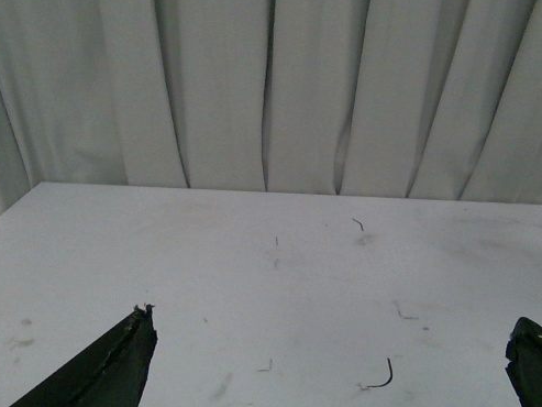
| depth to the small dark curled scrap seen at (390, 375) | 39.4 cm |
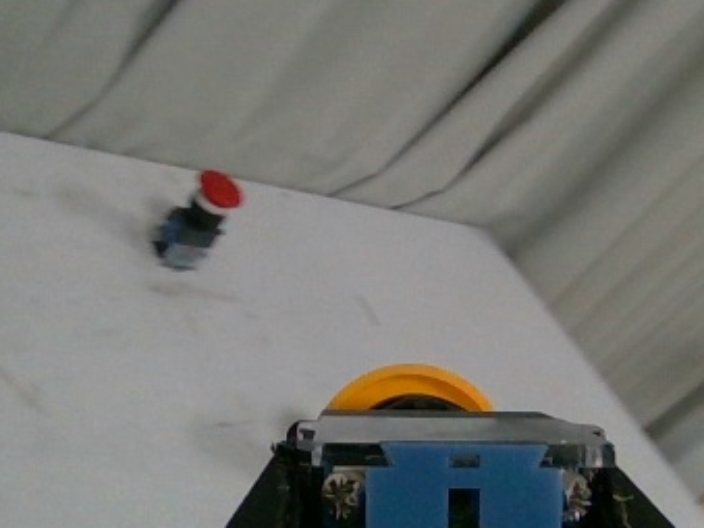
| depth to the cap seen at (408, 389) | 12.2 cm |
